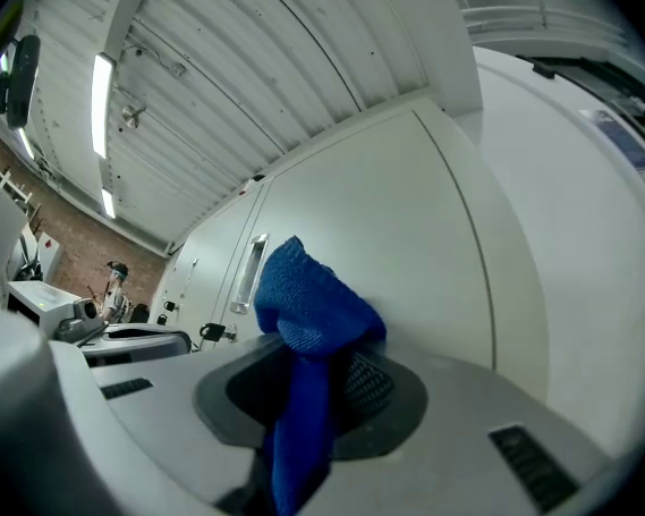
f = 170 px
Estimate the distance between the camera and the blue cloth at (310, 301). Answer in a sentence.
The range from the camera to the blue cloth at (310, 301) is 7.9 cm.
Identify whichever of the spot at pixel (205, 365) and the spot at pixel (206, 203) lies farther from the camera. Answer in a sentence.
Of the spot at pixel (205, 365) and the spot at pixel (206, 203), the more distant from the viewpoint is the spot at pixel (206, 203).
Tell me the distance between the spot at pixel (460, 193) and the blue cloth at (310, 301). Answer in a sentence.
The spot at pixel (460, 193) and the blue cloth at (310, 301) sit about 12.9 cm from each other.
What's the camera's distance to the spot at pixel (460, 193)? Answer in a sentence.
The spot at pixel (460, 193) has a depth from the camera of 10.3 cm.
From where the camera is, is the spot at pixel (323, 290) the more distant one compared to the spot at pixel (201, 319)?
No
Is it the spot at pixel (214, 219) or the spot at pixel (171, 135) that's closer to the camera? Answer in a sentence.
Between the spot at pixel (214, 219) and the spot at pixel (171, 135), the lens is nearest to the spot at pixel (214, 219).
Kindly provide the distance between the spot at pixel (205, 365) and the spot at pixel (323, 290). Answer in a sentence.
The spot at pixel (323, 290) lies at a distance from the spot at pixel (205, 365) of about 6.0 cm.
